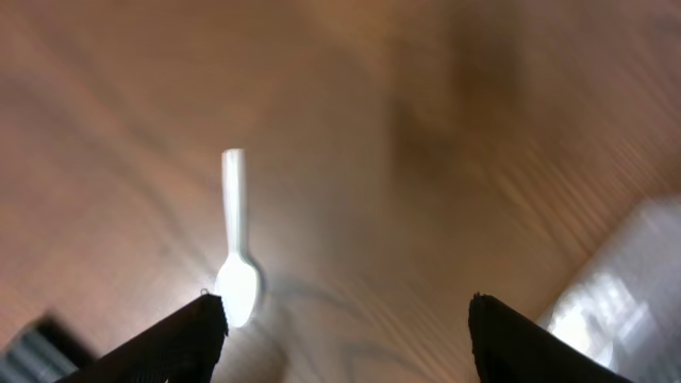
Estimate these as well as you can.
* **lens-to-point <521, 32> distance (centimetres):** 35
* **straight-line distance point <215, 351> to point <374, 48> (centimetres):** 32
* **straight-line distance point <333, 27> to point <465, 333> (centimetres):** 34
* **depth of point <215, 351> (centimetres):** 9
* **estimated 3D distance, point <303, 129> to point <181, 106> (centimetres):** 12
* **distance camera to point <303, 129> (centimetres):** 34
